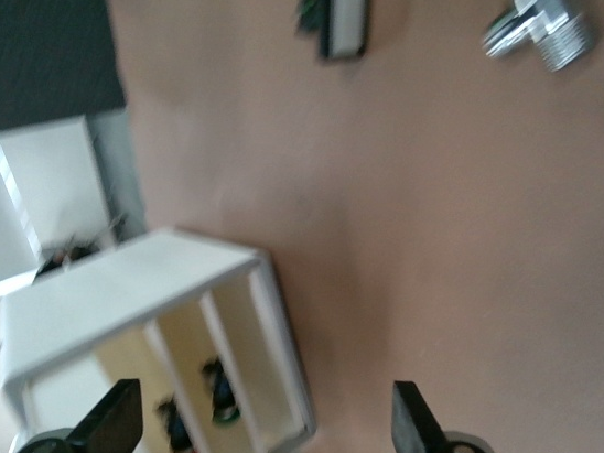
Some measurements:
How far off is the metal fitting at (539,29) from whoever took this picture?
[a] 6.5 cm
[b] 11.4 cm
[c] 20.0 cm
c
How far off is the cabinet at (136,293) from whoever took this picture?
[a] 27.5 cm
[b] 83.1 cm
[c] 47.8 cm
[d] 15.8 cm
c
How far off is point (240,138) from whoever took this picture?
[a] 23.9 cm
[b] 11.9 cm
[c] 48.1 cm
c
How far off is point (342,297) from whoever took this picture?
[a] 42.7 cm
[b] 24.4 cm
a
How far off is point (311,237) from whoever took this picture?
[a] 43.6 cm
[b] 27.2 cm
a
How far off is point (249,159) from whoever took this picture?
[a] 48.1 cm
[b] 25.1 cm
a
